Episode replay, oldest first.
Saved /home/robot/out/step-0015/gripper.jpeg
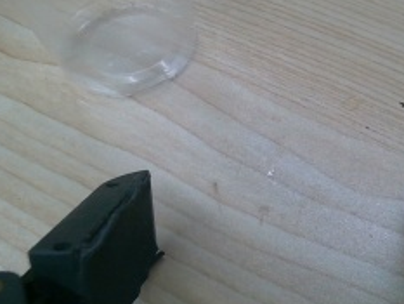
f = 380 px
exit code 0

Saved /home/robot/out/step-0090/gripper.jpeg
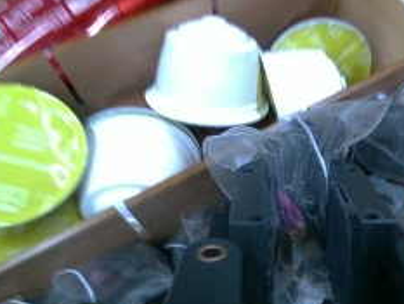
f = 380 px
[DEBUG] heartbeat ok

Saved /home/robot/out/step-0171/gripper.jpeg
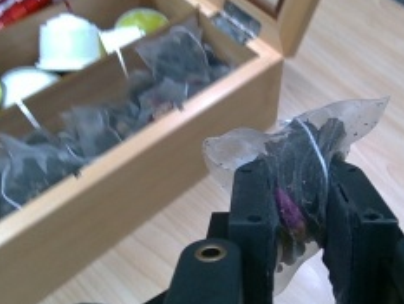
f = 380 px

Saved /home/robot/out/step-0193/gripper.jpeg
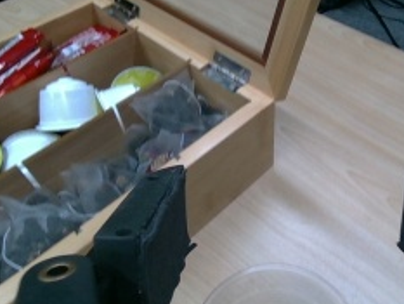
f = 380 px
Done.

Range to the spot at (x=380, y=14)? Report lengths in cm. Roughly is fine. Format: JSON {"estimate_cm": 157}
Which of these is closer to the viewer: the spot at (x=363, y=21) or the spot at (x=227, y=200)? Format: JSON {"estimate": "spot at (x=227, y=200)"}
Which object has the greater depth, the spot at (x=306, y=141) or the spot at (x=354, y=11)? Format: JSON {"estimate": "spot at (x=354, y=11)"}
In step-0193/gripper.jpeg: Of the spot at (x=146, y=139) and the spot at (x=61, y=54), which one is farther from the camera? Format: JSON {"estimate": "spot at (x=61, y=54)"}
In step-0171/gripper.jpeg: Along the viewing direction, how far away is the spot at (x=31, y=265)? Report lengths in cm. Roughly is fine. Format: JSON {"estimate_cm": 22}
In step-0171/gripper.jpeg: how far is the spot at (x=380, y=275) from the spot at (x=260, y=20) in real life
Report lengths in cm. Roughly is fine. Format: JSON {"estimate_cm": 22}
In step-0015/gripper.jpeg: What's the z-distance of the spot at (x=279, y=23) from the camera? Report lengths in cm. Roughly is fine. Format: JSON {"estimate_cm": 14}
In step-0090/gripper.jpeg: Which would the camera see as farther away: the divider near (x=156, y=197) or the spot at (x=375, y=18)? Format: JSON {"estimate": "spot at (x=375, y=18)"}
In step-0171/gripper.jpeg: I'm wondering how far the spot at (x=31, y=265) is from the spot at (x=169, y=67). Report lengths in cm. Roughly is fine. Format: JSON {"estimate_cm": 15}
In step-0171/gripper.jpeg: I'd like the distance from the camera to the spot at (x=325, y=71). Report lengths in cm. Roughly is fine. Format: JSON {"estimate_cm": 34}
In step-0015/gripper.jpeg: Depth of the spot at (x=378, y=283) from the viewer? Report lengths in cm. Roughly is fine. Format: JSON {"estimate_cm": 9}
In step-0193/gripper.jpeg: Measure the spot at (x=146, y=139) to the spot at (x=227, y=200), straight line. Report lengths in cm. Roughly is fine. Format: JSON {"estimate_cm": 8}
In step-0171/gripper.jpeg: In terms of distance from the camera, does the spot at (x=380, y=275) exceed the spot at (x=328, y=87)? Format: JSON {"estimate": false}
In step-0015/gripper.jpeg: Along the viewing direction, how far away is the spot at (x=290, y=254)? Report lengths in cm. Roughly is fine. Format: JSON {"estimate_cm": 10}
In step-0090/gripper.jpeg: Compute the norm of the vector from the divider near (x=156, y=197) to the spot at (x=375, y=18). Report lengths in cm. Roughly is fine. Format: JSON {"estimate_cm": 13}
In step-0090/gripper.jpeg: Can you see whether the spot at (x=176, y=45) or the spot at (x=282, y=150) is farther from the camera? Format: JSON {"estimate": "spot at (x=176, y=45)"}
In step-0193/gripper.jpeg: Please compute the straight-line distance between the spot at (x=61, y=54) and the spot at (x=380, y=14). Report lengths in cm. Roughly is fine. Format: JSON {"estimate_cm": 160}
